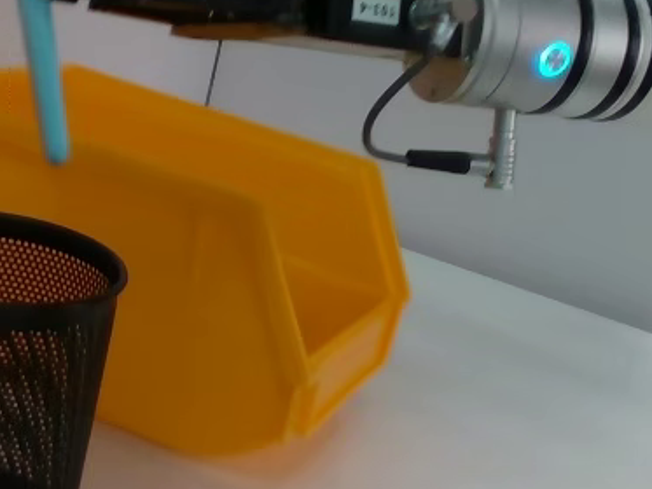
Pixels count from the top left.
[request] Can you tell how far the point at 322,414 is from the camera?
A. 18 in B. 10 in C. 5 in
[reply] A
[request] farther from camera: the point at 177,472 than the point at 492,330?
A. No B. Yes
[reply] A
[request] How far is the point at 359,220 located from the point at 465,351?
A. 7 in B. 3 in
[reply] A
[request] What is the distance between the point at 322,414 and the point at 161,453, measured point to point?
A. 5 in B. 10 in C. 3 in
[reply] C
[request] Estimate the distance that separates the point at 177,472 and the point at 520,199.
A. 9 in B. 18 in C. 37 in D. 77 in
[reply] B
